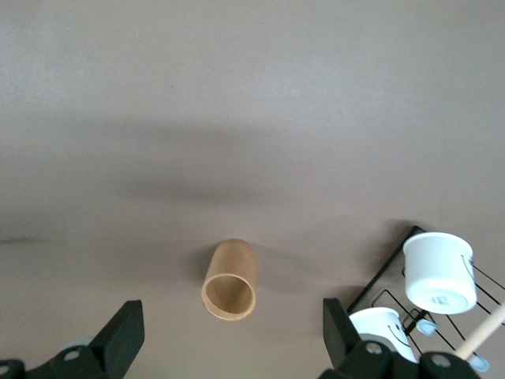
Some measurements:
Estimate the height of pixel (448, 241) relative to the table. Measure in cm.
10.1
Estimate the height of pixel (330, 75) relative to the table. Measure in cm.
0.0
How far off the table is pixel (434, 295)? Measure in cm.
14.1
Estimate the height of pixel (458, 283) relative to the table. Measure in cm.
15.5
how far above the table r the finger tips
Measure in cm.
37.7
